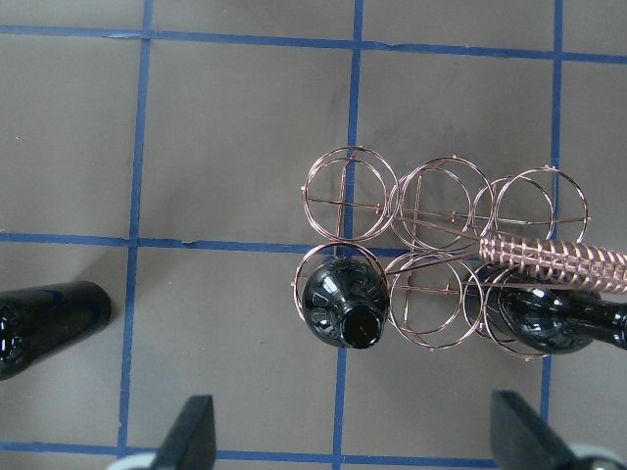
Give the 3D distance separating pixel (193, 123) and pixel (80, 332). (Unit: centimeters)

25.3

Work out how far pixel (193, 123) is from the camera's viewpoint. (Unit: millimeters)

520

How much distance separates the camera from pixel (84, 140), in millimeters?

517

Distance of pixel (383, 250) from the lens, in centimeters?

52.4

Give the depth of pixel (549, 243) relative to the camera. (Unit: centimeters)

20.6

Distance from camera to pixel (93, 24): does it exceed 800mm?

nope

